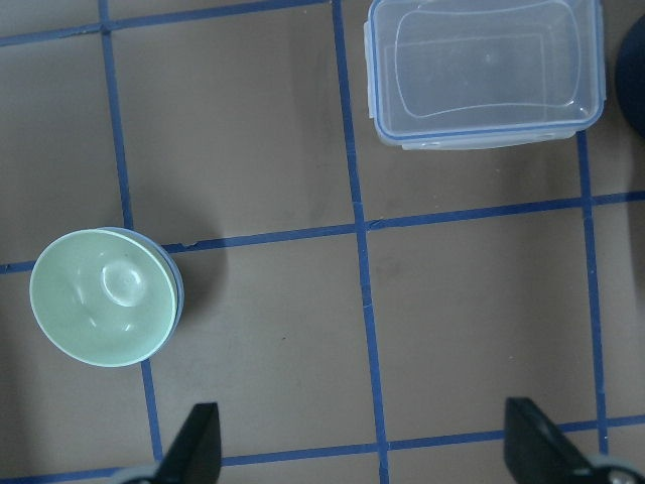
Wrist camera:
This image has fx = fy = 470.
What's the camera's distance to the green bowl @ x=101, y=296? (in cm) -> Roughly 48.9 cm.
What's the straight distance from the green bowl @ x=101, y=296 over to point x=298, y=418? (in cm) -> The distance is about 24.6 cm.
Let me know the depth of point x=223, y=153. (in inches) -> Roughly 19.3 in.
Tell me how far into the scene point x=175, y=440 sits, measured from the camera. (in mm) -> Around 123 mm.
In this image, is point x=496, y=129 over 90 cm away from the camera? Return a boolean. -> False
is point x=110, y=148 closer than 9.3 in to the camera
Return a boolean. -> False
